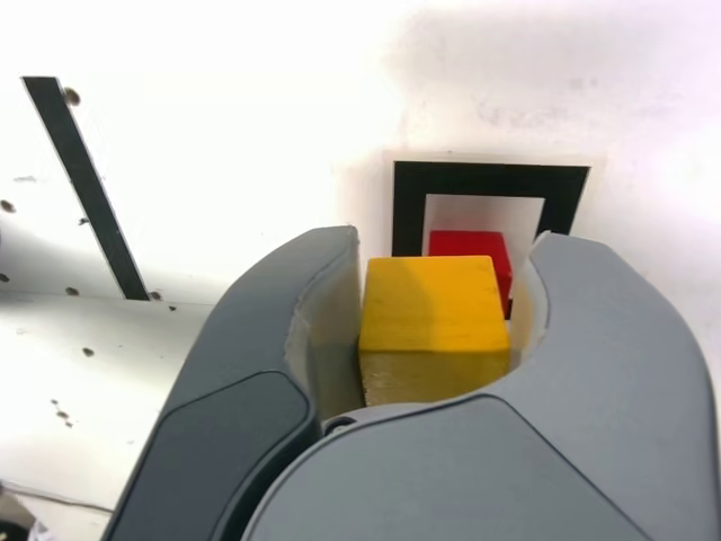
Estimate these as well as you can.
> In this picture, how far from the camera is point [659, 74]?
0.188 metres
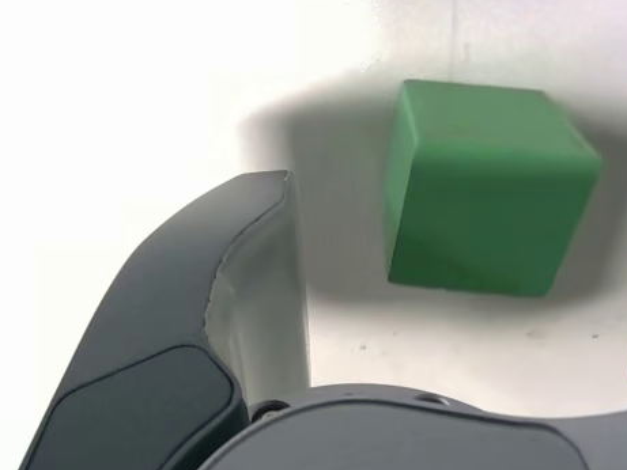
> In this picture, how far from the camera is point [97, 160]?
0.162 metres
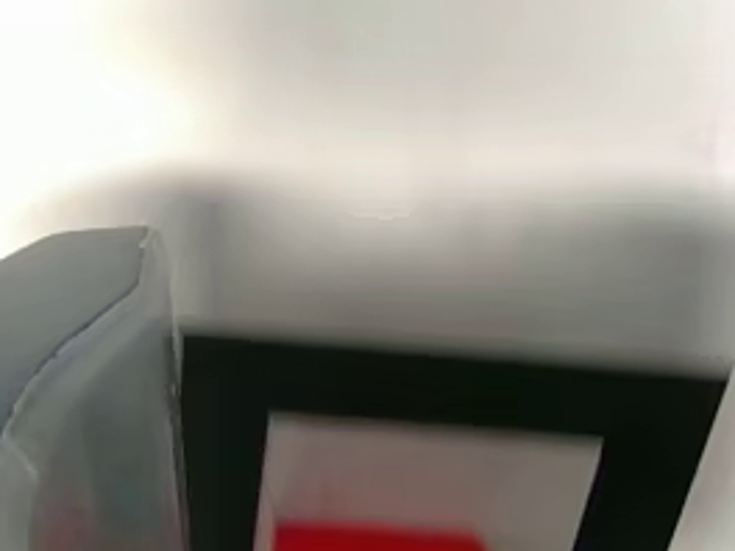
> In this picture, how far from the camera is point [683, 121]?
0.184 metres
